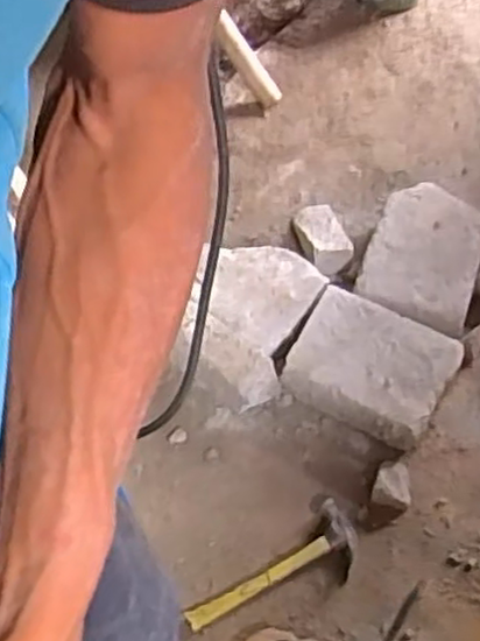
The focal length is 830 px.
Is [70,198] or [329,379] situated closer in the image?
[70,198]

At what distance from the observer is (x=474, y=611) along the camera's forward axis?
47.40 inches

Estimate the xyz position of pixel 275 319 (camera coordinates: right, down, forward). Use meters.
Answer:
(0.064, 0.001, 1.460)

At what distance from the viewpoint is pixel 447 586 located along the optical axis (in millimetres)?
1226

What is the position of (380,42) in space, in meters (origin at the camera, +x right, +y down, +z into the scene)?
(0.360, -0.701, 2.142)

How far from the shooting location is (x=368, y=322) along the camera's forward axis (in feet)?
4.740

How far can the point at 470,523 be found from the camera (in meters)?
1.281

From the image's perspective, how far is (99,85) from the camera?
1.061 feet

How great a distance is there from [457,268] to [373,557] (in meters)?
0.565

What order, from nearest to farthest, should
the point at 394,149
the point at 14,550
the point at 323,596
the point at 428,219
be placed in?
the point at 14,550, the point at 323,596, the point at 428,219, the point at 394,149

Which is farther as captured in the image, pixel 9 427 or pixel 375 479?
pixel 375 479

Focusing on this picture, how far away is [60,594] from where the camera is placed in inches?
12.51

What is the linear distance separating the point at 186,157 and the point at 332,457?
107.2 cm

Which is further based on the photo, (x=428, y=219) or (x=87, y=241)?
(x=428, y=219)

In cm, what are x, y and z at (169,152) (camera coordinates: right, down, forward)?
(-2.7, -6.5, 33.3)

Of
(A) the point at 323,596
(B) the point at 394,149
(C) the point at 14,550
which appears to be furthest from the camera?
(B) the point at 394,149

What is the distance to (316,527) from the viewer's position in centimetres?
127.0

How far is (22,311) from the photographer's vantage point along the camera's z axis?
0.343 meters

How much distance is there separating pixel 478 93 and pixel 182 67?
1.899m

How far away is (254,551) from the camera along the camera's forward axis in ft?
4.170

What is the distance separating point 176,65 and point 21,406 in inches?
5.75

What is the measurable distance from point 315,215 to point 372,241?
14.7 centimetres

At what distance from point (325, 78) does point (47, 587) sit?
1.925m
